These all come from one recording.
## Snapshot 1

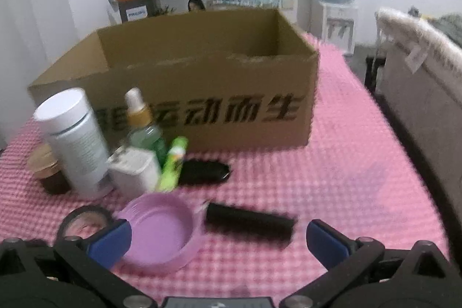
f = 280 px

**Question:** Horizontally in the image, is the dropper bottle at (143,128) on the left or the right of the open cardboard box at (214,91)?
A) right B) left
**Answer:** B

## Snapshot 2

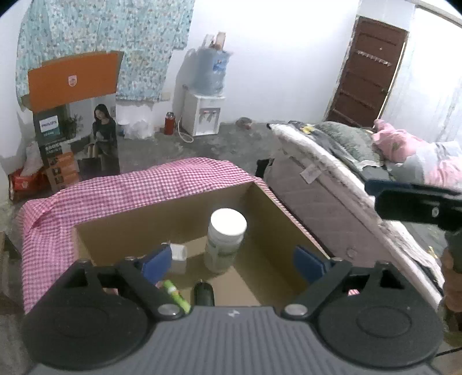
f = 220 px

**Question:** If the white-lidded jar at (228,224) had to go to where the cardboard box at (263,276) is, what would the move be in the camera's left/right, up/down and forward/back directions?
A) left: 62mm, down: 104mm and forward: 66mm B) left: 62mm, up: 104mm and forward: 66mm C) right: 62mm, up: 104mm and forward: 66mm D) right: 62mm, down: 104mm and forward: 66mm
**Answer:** D

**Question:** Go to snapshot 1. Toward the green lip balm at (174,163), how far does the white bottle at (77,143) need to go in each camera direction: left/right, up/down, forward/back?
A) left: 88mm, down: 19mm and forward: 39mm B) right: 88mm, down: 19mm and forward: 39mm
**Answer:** B

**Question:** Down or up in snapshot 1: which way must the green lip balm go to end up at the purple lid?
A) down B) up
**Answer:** A

